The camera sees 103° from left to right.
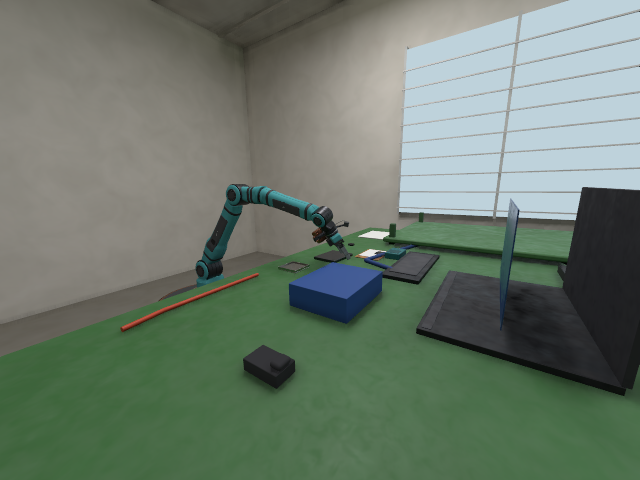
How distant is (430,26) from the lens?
2.56 meters

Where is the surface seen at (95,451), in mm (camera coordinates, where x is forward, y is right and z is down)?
(394, -348, 328)

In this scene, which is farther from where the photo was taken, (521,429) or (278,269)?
(278,269)

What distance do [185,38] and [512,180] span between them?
4.20m

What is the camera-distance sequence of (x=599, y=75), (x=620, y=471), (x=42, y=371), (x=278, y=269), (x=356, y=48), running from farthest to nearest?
(x=356, y=48)
(x=599, y=75)
(x=278, y=269)
(x=42, y=371)
(x=620, y=471)

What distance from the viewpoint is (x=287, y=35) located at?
11.518 feet

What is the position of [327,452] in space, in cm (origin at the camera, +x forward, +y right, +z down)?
(38.7, 1.1, 32.3)

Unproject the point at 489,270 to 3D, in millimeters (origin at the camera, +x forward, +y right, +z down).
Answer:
(1176, 783, 141)

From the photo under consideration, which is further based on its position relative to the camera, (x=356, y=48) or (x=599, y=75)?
(x=356, y=48)

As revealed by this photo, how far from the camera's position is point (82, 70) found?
2.54 meters

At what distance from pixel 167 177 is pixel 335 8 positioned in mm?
2945

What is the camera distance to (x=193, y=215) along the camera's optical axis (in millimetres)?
3640

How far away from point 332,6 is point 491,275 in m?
3.63

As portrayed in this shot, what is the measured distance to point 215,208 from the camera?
3.91 meters

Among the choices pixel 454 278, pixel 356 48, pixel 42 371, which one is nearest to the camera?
pixel 42 371

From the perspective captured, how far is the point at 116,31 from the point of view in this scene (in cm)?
272.6

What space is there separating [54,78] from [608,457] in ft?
13.12

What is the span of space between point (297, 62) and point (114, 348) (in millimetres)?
3945

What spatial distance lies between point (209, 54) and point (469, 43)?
328.1cm

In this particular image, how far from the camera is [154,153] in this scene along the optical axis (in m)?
3.15

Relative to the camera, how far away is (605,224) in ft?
2.09

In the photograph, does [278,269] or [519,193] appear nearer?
[278,269]

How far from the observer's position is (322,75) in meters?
3.33
